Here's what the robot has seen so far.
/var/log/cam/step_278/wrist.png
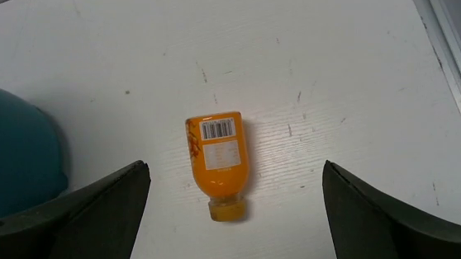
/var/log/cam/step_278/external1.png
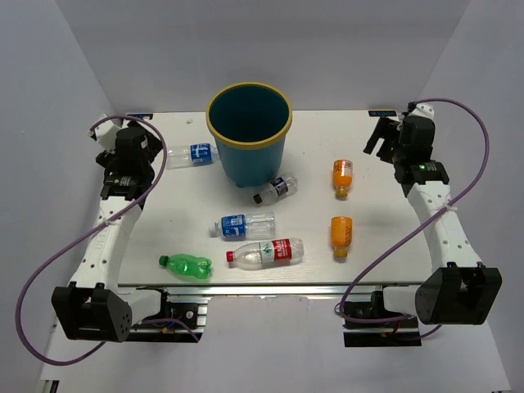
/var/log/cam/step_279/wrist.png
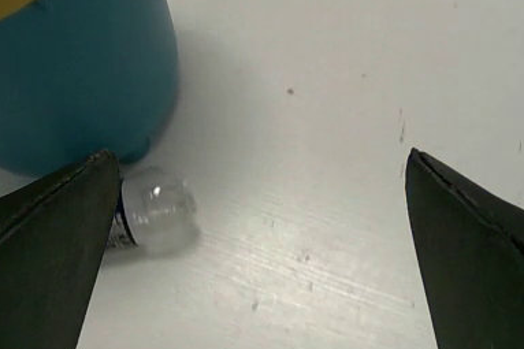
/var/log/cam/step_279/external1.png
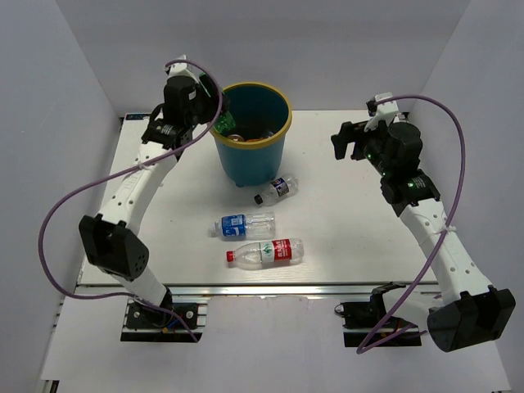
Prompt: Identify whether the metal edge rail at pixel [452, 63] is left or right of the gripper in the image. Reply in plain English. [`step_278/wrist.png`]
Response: It's right for the metal edge rail at pixel [452, 63].

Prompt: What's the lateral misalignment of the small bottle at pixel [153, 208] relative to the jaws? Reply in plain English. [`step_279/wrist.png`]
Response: 9.5 centimeters to the left, more or less.

